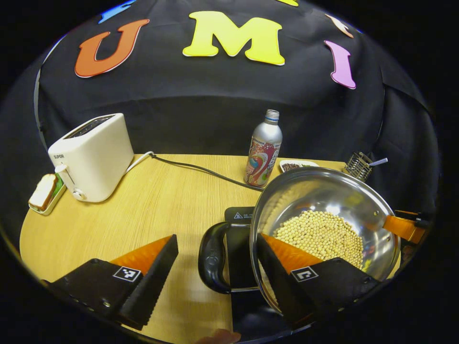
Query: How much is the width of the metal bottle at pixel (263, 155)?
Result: 59 mm
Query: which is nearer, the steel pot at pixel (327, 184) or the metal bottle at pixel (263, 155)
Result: the steel pot
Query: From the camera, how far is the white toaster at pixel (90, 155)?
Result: 206 mm
